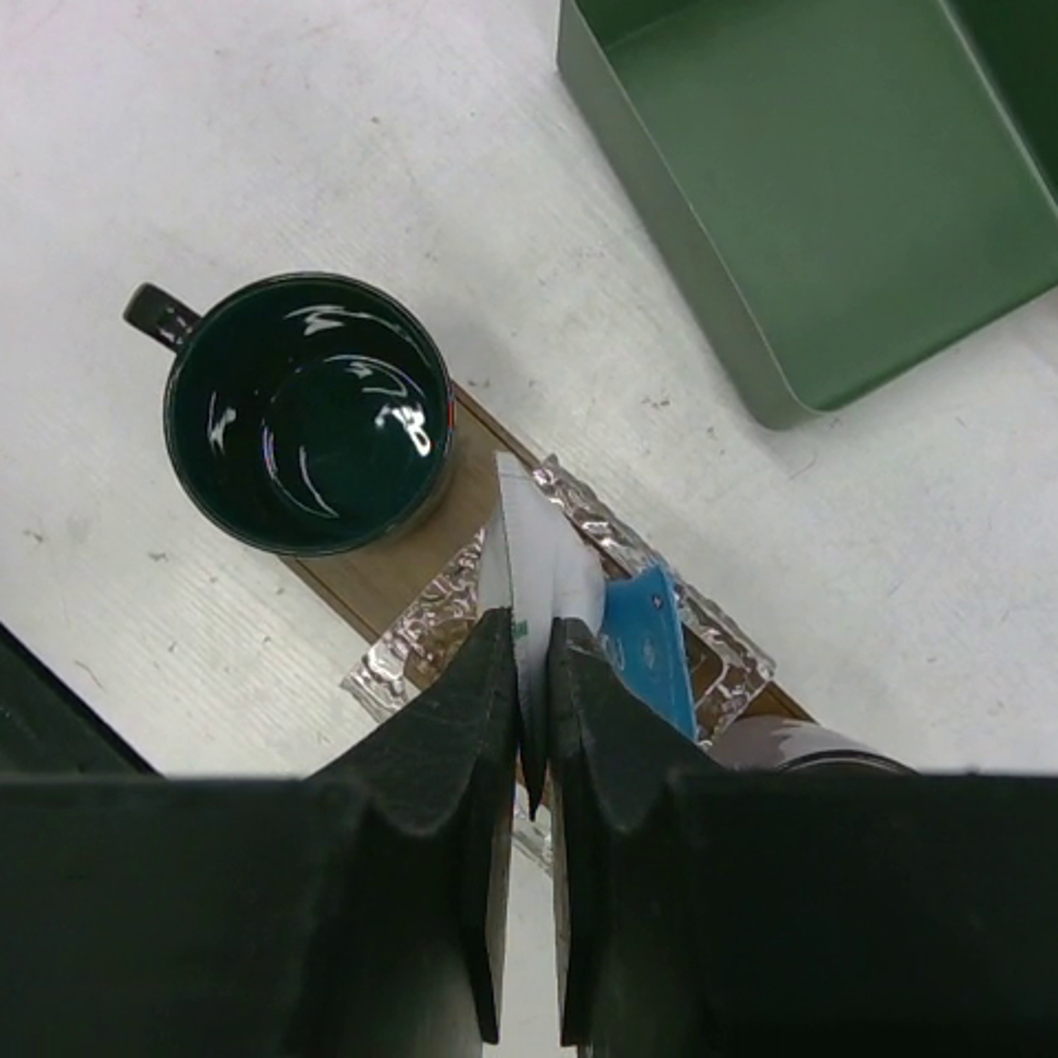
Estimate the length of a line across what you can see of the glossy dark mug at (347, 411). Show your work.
Real size ~ 8.8 cm
Endpoints: (165, 425), (453, 404)
Apparent size = sqrt((453 - 165)**2 + (425 - 404)**2) = 289 px
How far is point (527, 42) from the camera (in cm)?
39.0
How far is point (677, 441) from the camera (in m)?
0.386
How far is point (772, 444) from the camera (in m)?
0.389
